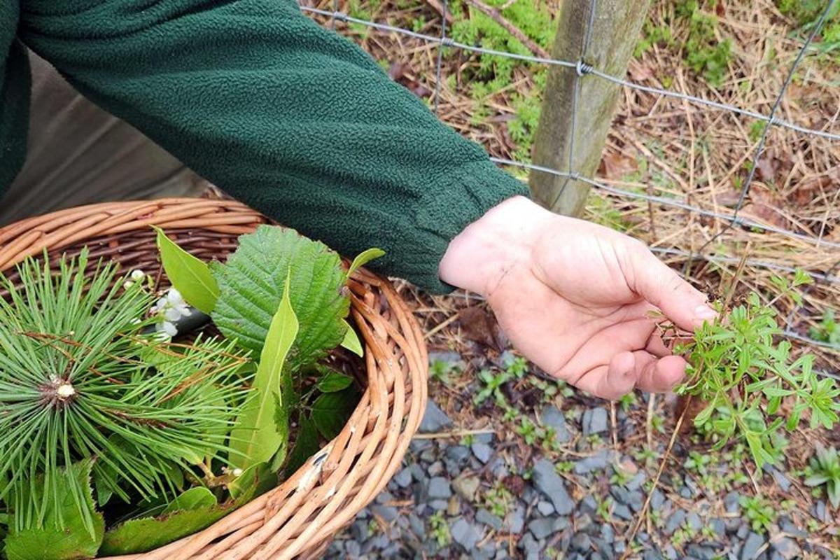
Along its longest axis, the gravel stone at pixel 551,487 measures 4.4 cm.
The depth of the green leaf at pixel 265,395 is 61.3 cm.
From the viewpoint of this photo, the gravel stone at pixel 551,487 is 85.8 cm away.
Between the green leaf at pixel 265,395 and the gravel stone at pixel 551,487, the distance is 31.6 cm.
